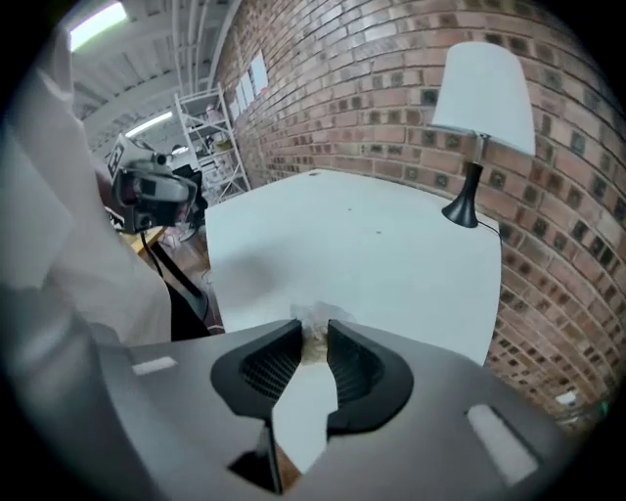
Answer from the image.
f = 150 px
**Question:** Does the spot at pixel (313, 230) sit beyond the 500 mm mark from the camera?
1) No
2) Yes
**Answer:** 1)

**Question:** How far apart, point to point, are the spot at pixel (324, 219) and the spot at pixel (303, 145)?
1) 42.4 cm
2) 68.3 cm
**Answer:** 2)

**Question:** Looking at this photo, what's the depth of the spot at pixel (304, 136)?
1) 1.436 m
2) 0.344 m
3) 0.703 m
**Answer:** 3)

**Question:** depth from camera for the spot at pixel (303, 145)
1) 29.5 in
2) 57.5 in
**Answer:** 1)

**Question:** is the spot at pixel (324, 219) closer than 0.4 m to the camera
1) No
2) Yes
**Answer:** 2)

